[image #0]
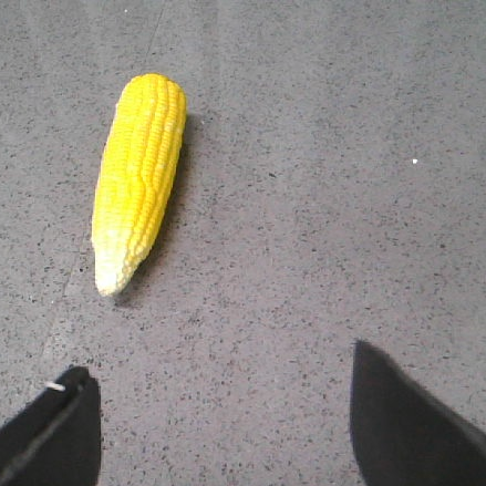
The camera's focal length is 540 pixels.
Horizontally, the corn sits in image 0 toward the left.
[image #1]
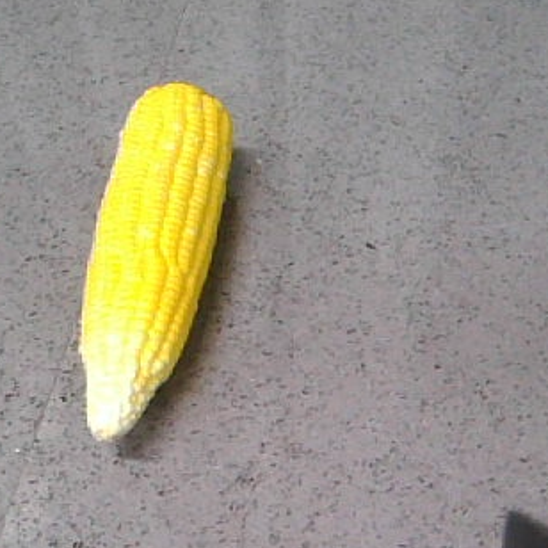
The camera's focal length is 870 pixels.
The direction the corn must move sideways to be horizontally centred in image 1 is right.
